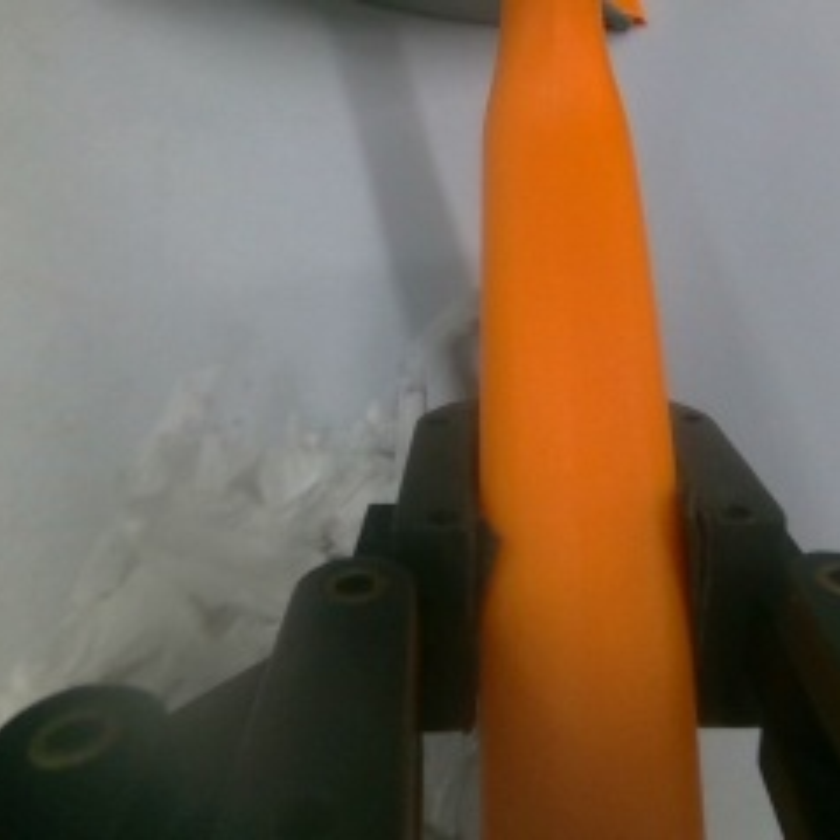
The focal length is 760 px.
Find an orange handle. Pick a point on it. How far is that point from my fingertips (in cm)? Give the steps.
Where the fingertips would meet: at (552, 463), depth ~ 11.2 cm
Orange handle: at (589, 673), depth ~ 7.5 cm
Forward = object depth - fingertip depth = 7.5 - 11.2 = -3.7 cm
Right of the fingertips ~ 0.1 cm
Down from the fingertips ~ 1.8 cm
Straight-line distance = sqrt(forward**2 + right**2 + down**2) = sqrt((-3.7)**2 + 0.1**2 + 1.8**2) = 4.1 cm
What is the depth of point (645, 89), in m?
0.21
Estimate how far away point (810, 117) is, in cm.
20.7
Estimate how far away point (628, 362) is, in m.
0.09
